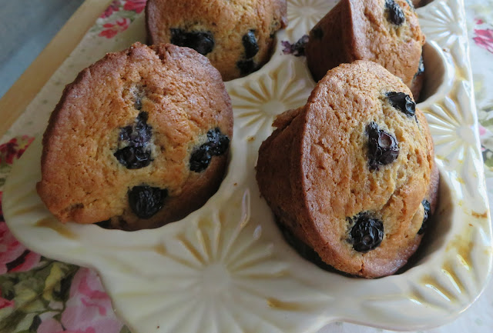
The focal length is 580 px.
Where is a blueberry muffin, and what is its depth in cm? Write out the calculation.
Position in the image: (352, 171)
Edges: (344, 64), (363, 276)
Span in the image = sqrt((363 - 344)^2 + (276 - 64)^2) = 213 px
Physical span ≈ 7.0 cm
Distance from the camera = focal length * physical span / span in the image = 580 * 7.0 / 213 = 19.1 cm
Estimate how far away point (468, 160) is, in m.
0.221
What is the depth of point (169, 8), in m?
0.244
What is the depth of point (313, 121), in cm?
18.8
